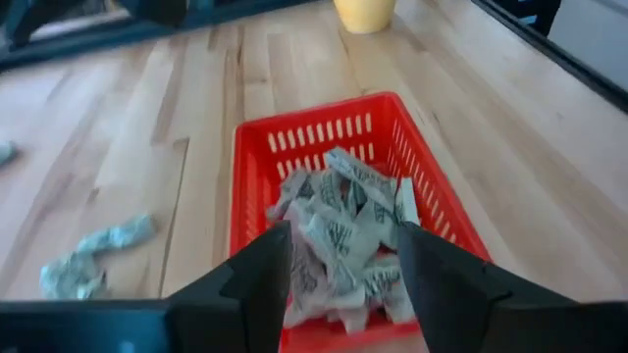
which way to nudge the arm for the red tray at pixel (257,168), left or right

left

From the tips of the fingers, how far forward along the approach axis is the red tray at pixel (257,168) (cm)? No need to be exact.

12 centimeters

